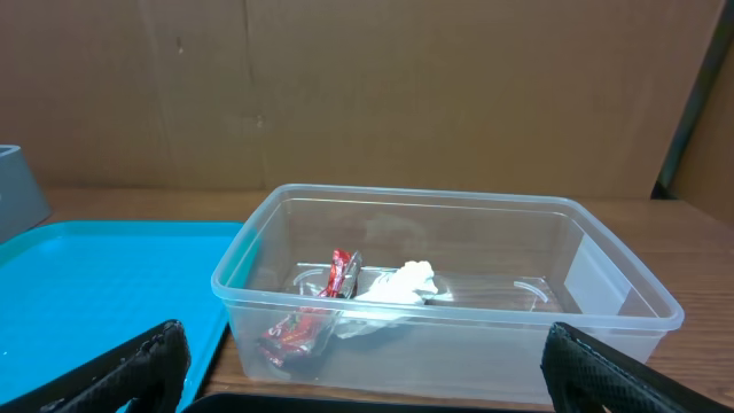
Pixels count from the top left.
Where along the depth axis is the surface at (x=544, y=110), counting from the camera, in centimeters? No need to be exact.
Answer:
I'd say 59 cm.
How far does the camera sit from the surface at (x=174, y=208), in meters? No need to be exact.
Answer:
It's about 0.58 m away.
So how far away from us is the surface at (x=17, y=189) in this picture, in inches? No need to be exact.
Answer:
Around 19 in.
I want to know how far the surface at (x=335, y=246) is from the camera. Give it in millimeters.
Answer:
The depth is 433 mm.
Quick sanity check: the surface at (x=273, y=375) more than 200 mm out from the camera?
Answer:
Yes.
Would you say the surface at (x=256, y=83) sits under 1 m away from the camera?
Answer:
Yes.
